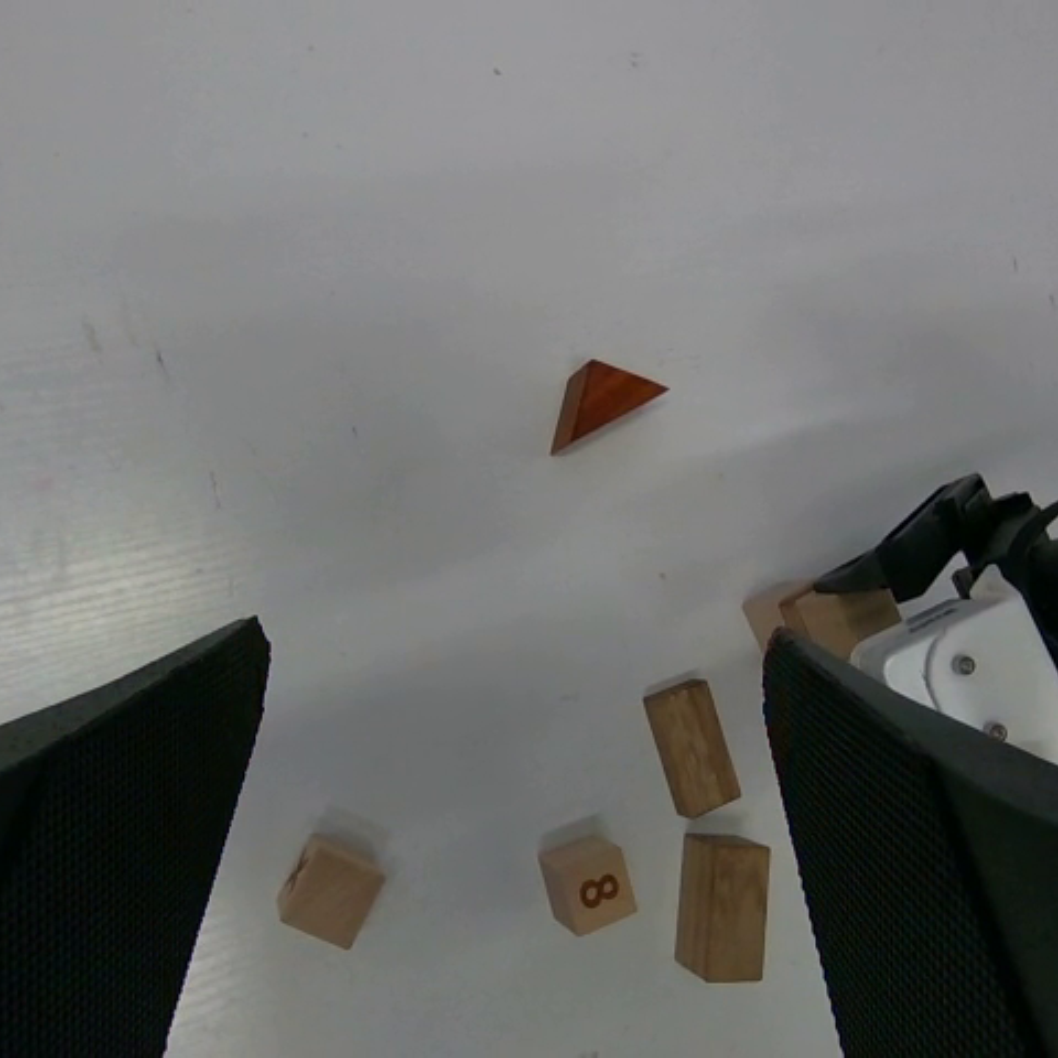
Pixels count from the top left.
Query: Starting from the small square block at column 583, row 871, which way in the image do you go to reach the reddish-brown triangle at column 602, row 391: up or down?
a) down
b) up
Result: b)
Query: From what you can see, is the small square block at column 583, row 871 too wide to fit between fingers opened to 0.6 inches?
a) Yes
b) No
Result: a)
